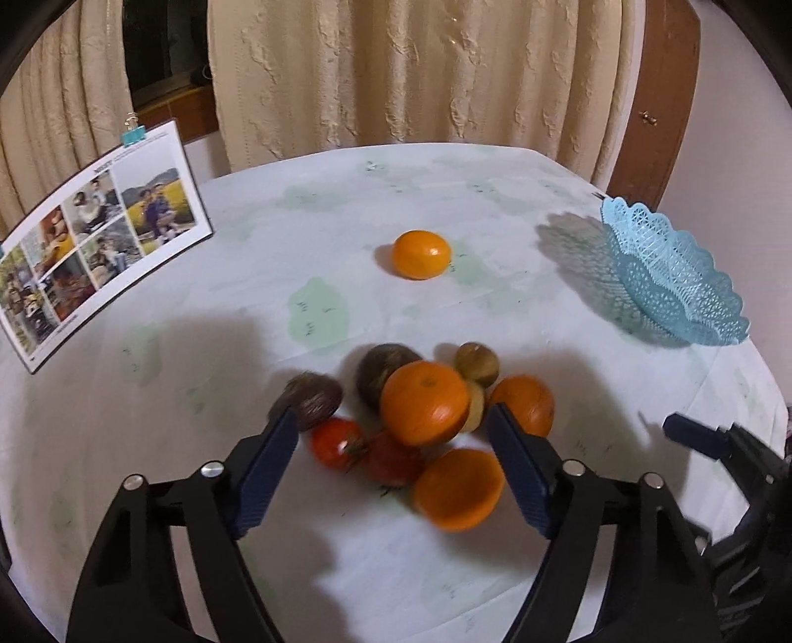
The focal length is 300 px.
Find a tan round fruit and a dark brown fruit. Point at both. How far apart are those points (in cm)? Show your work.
Tan round fruit: pixel (476, 362), depth ≈ 16.3 cm
Dark brown fruit: pixel (380, 362), depth ≈ 15.7 cm
Difference in the image plane ≈ 5.3 cm
Depth difference = 16.3 - 15.7 = 0.6 cm
Straight-line distance = √(difference in the image plane² + depth difference²) = √(5.3² + 0.6²) = 5.3 cm
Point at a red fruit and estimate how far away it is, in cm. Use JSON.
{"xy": [336, 443], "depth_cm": 13.0}
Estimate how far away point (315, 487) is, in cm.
13.4
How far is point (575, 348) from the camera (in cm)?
19.2
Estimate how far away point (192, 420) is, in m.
0.151
